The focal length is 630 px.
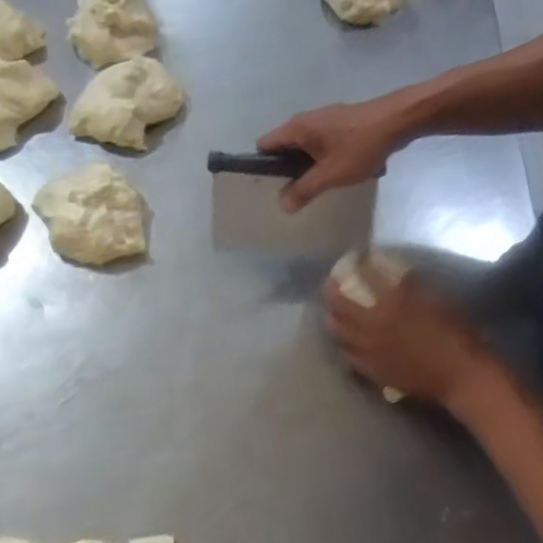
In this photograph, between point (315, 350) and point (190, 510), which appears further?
point (315, 350)

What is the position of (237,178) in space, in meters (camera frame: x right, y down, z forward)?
(-0.032, -0.085, 0.573)

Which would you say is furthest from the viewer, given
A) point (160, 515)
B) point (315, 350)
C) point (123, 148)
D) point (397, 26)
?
point (397, 26)

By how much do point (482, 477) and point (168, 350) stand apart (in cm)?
31.0

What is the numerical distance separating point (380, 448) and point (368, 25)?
0.517m

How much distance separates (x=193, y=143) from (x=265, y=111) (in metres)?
0.101

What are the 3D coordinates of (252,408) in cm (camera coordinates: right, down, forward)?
(-1.9, 12.8, 59.6)

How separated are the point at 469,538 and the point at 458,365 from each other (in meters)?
0.154

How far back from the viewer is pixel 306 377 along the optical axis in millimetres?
606

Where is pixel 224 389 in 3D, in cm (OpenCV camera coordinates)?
(-4.6, 11.2, 60.1)

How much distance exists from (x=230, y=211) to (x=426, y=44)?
40.2 centimetres

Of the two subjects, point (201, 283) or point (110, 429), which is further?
point (201, 283)

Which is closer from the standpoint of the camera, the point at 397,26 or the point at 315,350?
the point at 315,350

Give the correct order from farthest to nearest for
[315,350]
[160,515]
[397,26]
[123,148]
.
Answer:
[397,26] > [123,148] > [315,350] > [160,515]

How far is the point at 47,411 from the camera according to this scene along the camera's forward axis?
0.588 metres

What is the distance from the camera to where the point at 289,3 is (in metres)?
0.810

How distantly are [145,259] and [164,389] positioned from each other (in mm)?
140

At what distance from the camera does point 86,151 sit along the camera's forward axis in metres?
0.711

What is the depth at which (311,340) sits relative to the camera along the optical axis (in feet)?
2.023

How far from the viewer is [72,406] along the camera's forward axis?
1.923 ft

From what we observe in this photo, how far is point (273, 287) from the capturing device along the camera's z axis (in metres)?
0.645

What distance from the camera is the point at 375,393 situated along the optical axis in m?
0.598

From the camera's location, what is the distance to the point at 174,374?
605mm
